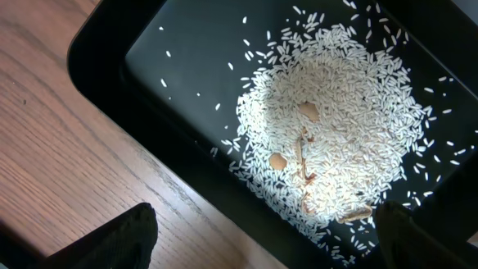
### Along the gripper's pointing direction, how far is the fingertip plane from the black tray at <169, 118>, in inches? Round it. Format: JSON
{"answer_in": 5}

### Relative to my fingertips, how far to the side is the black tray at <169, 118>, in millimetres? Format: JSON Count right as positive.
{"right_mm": -73}

